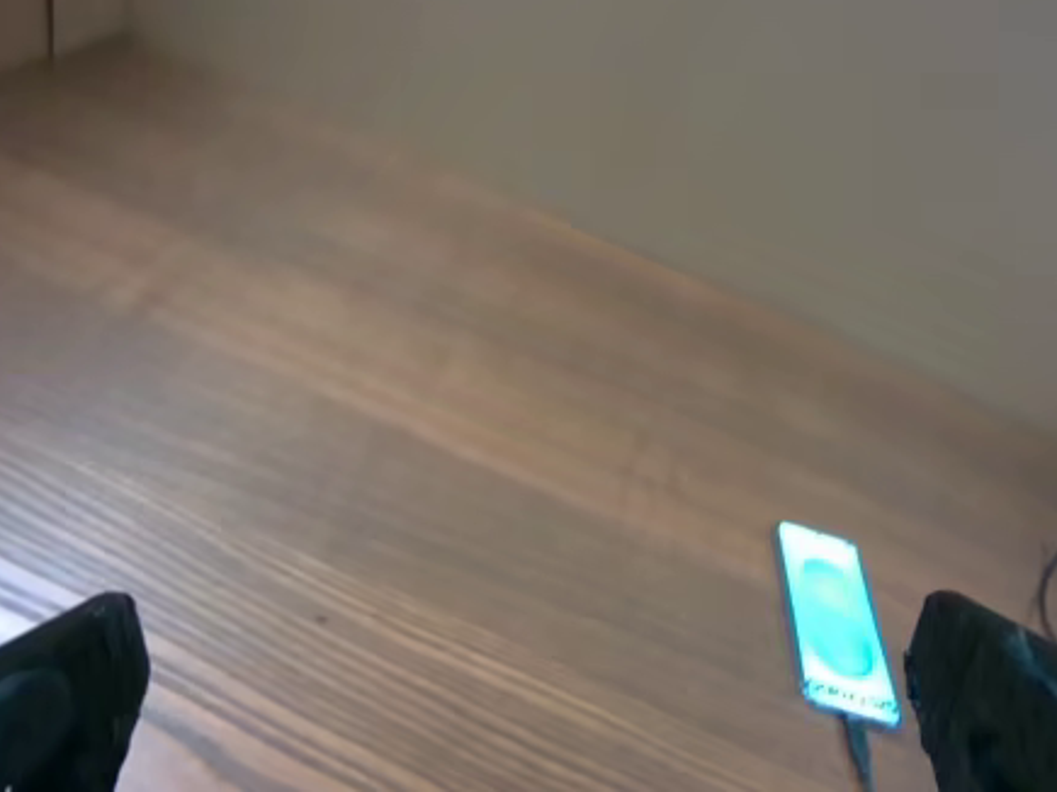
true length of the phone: 14 centimetres.
